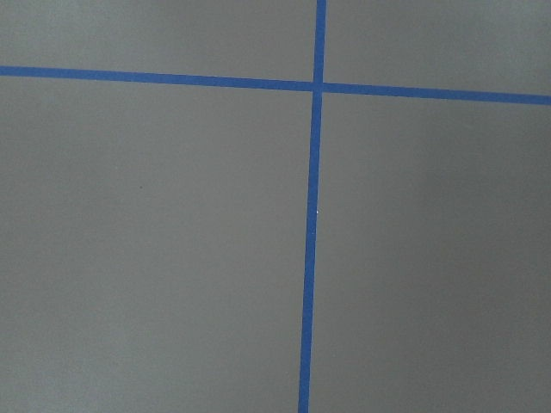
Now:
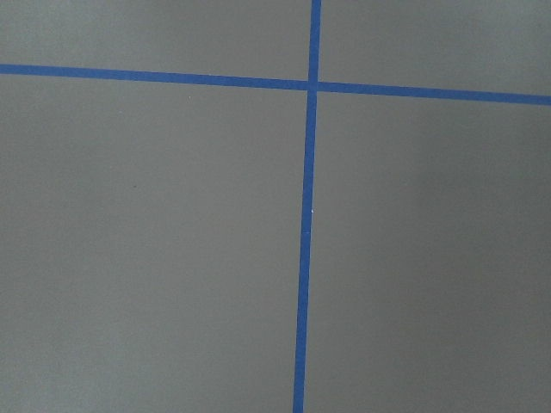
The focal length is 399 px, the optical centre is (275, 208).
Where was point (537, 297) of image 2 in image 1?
[544, 298]
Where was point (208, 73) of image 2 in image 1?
[214, 75]
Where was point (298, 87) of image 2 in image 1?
[303, 88]
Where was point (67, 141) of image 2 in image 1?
[74, 142]
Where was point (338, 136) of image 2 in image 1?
[343, 137]
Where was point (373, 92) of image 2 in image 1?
[378, 93]
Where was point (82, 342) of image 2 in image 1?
[88, 342]
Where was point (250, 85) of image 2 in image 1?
[256, 86]
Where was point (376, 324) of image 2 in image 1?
[382, 325]
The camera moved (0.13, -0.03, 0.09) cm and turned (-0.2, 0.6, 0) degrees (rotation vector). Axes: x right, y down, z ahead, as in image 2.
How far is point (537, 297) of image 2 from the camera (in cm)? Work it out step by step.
In image 1: (544, 298)
Lens distortion: small
Without the rotation = (544, 298) rotated by (0.2, -0.6, 0) degrees = (538, 296)
Parallax in x = 538 - 537 = 1 px, too small to triangulate
Depth by eye: about 40.1 cm
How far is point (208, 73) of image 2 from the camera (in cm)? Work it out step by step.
In image 1: (214, 75)
Lens distortion: small
Without the rotation = (214, 75) rotated by (0.2, -0.6, 0) degrees = (210, 73)
Parallax in x = 210 - 208 = 2 px, too small to triangulate
Depth by eye: about 39.7 cm
